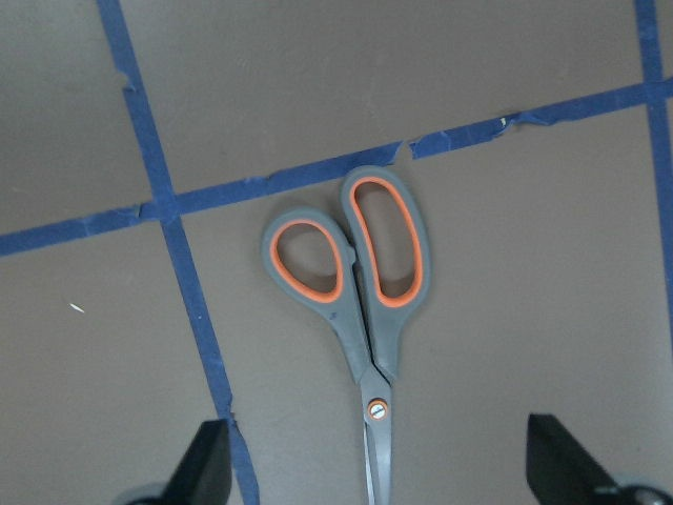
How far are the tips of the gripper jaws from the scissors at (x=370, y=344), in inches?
I'd put it at 3.6 inches.
